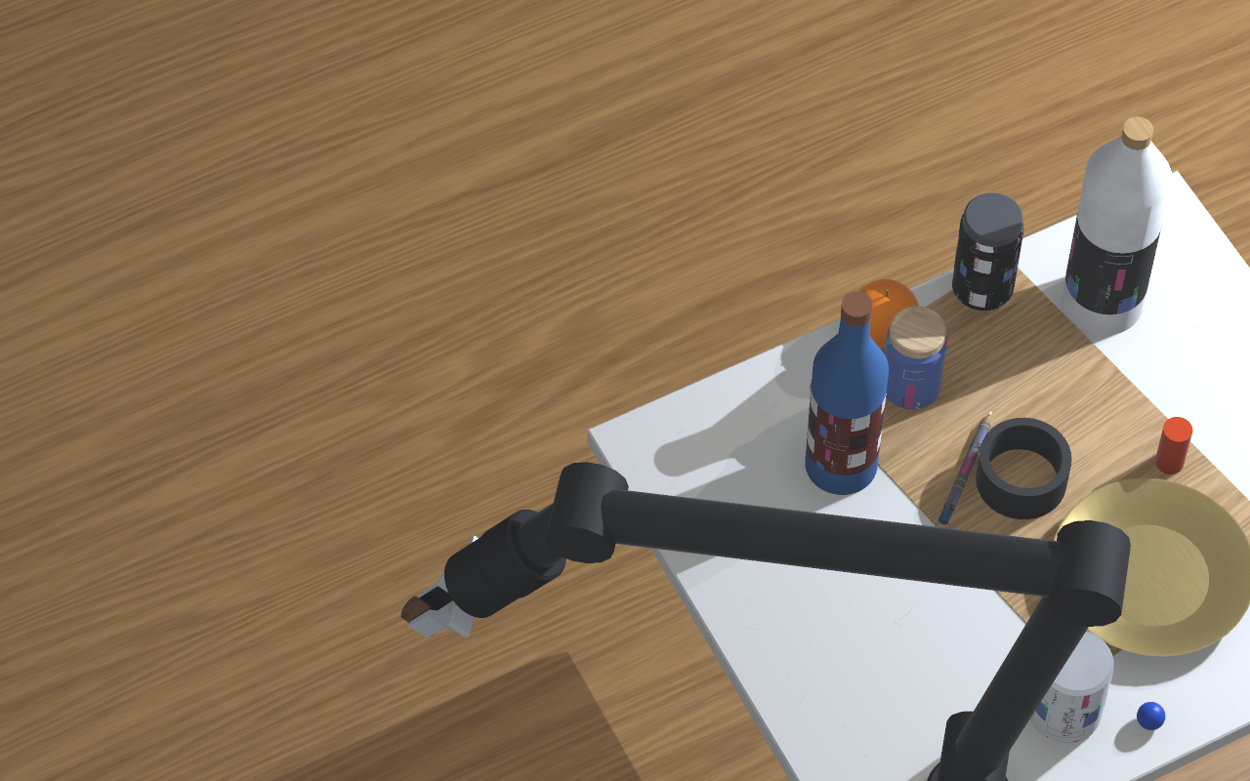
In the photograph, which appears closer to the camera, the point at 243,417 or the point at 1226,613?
the point at 1226,613

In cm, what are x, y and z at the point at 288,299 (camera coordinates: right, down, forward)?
(-45.2, -12.3, 457.5)

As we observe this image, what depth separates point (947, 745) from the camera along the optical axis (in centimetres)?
325.8

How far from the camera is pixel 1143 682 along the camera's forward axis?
3.43 m

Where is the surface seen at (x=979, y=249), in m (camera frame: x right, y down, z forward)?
(0.372, -0.148, 3.571)

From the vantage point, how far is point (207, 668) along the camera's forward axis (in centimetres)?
427.7

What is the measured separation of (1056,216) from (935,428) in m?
1.12

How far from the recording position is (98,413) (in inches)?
176.33

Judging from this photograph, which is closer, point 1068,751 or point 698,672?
point 1068,751

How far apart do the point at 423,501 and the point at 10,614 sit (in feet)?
1.79

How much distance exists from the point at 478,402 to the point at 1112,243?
121.0cm

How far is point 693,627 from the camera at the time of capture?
4306mm

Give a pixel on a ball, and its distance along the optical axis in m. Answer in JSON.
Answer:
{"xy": [1150, 716], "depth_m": 3.380}

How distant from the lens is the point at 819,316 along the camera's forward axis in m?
4.56

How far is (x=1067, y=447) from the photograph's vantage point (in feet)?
11.55

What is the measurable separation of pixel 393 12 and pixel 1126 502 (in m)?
1.69

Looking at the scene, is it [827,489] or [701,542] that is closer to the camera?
[701,542]

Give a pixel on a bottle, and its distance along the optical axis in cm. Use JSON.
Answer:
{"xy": [847, 403], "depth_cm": 339.6}

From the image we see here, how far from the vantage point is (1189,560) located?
3.50 metres
